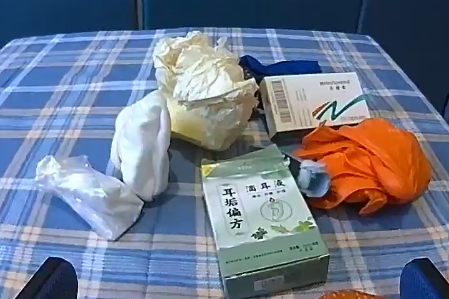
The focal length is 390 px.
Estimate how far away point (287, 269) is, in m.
0.189
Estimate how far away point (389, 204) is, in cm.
26.2
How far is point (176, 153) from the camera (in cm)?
29.7
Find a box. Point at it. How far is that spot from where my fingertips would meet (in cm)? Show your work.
Where the fingertips would meet: pixel (241, 249), depth ≈ 13.1 cm
Box: pixel (269, 245), depth ≈ 19.7 cm
Forward = object depth - fingertip depth = 19.7 - 13.1 = 6.6 cm
Right of the fingertips ≈ 1.5 cm
Down from the fingertips ≈ 1.5 cm
Distance = √(forward² + right² + down²) = √(6.6² + 1.5² + 1.5²) = 6.9 cm
